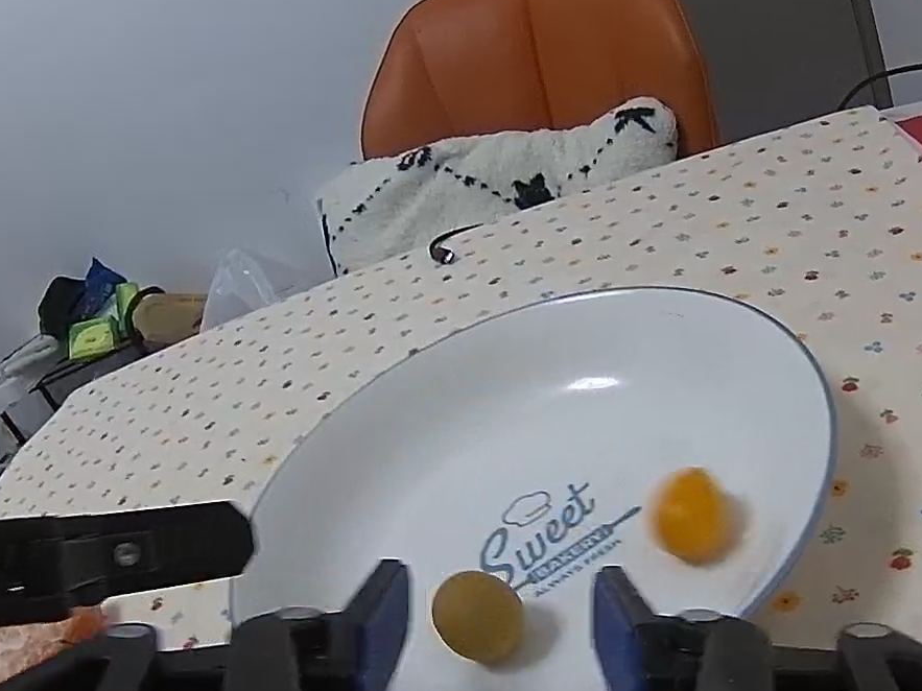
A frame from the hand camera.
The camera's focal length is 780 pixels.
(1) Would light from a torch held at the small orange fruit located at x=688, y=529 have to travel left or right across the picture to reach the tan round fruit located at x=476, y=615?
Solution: left
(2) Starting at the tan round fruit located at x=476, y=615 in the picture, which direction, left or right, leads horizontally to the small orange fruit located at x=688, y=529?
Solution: right
